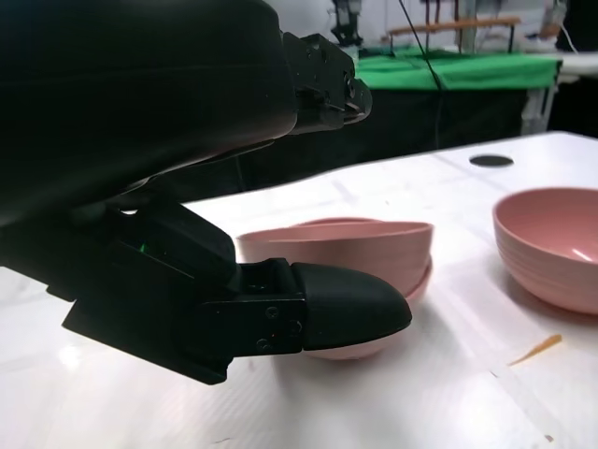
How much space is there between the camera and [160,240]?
0.10 metres

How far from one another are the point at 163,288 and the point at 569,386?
0.746ft

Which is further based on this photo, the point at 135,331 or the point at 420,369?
the point at 420,369

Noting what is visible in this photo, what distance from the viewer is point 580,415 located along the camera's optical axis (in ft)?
0.62

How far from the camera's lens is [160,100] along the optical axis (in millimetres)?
64

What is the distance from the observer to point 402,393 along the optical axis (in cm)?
21.3

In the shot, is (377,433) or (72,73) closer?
(72,73)

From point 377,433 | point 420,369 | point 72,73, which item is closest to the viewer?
point 72,73

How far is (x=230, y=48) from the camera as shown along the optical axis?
7.3cm

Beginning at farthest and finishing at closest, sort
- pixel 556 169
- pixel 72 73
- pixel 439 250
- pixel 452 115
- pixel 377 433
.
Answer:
pixel 452 115
pixel 556 169
pixel 439 250
pixel 377 433
pixel 72 73

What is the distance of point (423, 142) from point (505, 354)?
2.576 ft

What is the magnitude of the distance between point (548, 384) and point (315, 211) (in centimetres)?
30.2

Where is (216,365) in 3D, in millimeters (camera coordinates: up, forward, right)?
(-43, 114, -27)

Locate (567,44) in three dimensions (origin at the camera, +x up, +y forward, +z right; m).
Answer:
(0.674, 1.373, 0.987)

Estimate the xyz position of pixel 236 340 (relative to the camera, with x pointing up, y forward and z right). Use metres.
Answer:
(-0.033, 0.107, -0.019)

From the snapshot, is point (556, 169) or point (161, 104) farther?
point (556, 169)

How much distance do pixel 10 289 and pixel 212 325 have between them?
0.37 metres

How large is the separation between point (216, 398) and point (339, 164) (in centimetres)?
78.4

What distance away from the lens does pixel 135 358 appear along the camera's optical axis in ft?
0.86

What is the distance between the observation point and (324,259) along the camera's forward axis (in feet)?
0.60

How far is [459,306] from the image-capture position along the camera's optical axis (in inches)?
10.85

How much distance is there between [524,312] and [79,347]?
0.33 m

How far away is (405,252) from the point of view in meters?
0.19
